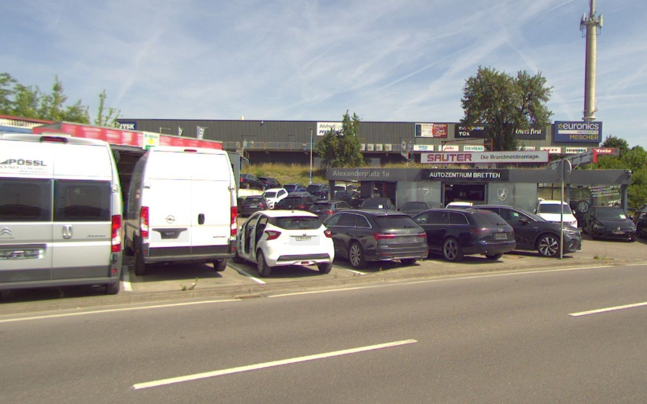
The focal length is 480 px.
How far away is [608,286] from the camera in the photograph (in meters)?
8.90

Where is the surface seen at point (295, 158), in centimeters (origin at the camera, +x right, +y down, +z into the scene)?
(-431, -664, 7681)

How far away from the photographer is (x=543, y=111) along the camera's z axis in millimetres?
53300

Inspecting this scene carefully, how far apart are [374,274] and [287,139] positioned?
67.9 m

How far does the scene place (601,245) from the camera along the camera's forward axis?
17655 millimetres

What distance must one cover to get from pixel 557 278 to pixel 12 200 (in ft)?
35.9

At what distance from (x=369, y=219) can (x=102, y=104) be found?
4183 centimetres

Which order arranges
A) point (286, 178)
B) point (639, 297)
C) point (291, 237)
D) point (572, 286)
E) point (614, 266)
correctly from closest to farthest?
point (639, 297), point (572, 286), point (291, 237), point (614, 266), point (286, 178)

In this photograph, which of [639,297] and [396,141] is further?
[396,141]

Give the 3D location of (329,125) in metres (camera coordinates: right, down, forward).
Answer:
(0.95, -10.04, 64.86)

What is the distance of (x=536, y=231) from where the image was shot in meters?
14.9

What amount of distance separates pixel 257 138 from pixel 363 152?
1683cm

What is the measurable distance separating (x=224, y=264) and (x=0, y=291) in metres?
4.67

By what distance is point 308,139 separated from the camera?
76.5 meters

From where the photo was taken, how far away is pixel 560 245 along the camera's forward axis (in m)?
14.5

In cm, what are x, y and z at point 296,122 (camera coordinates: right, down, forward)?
(-411, -1224, 7658)

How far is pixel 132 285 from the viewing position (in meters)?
9.40

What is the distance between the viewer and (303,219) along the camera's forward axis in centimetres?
1144

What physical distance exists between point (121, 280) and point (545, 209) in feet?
63.2

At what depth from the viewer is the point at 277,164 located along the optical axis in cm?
7066

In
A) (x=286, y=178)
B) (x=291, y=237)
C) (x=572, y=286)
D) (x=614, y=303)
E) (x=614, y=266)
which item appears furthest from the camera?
(x=286, y=178)

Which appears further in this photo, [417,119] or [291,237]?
[417,119]

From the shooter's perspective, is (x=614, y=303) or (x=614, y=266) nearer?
(x=614, y=303)
